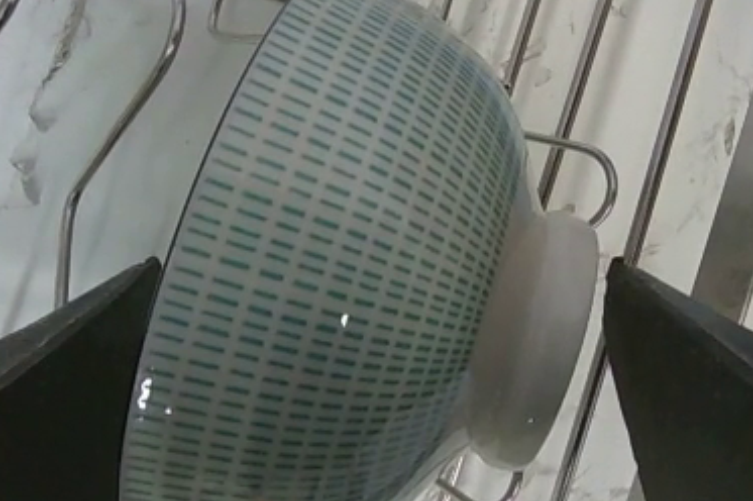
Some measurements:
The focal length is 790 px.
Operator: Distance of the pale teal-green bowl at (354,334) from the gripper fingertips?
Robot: Approximately 4 cm.
